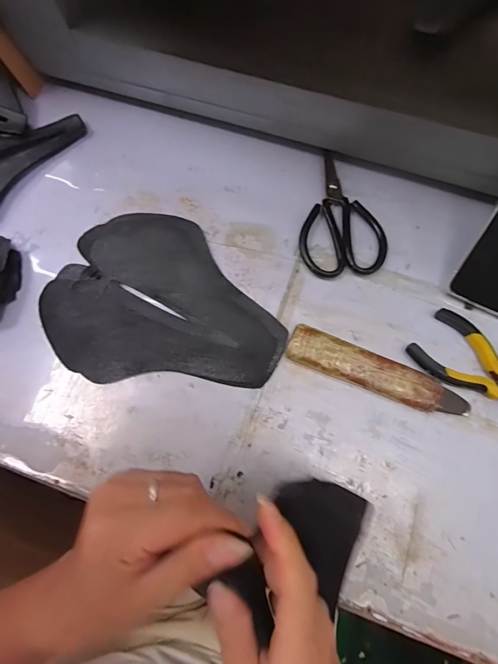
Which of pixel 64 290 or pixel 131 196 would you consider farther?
pixel 131 196

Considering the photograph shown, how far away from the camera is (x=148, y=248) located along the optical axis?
0.41m

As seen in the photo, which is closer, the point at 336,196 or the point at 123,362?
the point at 123,362

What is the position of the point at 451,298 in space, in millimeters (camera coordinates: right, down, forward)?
(230, -38, 402)

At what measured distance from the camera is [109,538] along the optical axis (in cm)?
19.3

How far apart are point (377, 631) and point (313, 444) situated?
987 mm

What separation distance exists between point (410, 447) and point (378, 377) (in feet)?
0.25

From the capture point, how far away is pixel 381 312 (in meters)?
0.40

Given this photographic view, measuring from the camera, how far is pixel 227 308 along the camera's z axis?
398mm

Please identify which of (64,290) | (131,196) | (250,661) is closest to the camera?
(250,661)

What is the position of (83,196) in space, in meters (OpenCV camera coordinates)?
(-0.208, -0.170, 0.446)

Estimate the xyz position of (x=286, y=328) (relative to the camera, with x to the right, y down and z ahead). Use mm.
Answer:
(42, -4, 396)

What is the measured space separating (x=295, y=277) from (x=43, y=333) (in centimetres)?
29.4

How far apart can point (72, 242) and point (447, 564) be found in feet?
1.71

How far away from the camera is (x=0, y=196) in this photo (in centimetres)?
44.4

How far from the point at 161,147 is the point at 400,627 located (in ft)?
1.93

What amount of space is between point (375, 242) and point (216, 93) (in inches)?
10.56

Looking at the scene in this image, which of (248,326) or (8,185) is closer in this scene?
(248,326)

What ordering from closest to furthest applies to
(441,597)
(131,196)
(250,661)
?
(250,661)
(441,597)
(131,196)

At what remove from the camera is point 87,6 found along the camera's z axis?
462mm

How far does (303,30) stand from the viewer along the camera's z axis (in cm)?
53.9

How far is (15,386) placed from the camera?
15.24 inches

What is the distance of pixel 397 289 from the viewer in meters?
0.41
